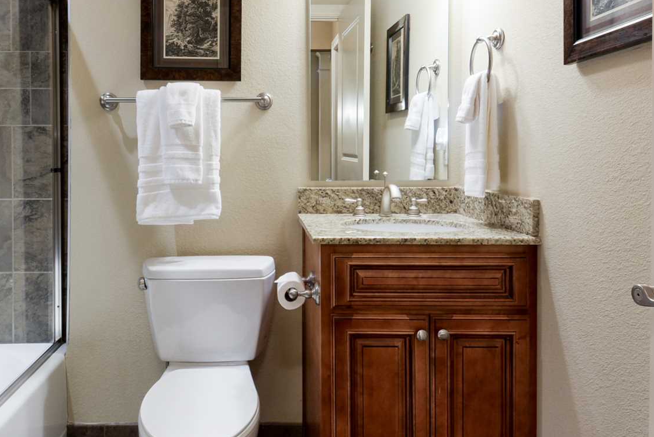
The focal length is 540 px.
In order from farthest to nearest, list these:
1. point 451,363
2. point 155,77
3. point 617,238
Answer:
point 155,77 → point 451,363 → point 617,238

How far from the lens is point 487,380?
1.61 m

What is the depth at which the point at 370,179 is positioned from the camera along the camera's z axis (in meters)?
2.09

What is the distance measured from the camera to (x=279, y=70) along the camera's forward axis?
199 centimetres

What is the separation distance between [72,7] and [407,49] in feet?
4.16

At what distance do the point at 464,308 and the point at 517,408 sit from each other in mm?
311

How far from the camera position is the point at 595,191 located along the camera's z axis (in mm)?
1322

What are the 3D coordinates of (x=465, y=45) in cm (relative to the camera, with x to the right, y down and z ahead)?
(51, -65, 203)

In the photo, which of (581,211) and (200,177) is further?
(200,177)

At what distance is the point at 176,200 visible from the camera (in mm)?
1801

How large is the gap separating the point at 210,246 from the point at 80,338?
61cm

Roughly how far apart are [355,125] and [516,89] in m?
0.60

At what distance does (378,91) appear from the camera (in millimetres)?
2038

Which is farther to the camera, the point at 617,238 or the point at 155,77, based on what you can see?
the point at 155,77

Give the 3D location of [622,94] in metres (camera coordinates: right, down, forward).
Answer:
(0.63, -0.27, 1.22)

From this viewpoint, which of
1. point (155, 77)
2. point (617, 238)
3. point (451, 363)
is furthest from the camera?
point (155, 77)

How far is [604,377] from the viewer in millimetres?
1320

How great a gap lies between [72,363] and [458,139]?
1.70 meters

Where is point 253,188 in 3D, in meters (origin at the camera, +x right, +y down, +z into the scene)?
(-0.29, -0.12, 2.03)

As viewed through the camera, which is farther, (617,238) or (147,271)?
(147,271)

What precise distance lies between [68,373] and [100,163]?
81 cm

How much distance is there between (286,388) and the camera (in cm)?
213

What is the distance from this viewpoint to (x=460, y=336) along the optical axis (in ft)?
5.21
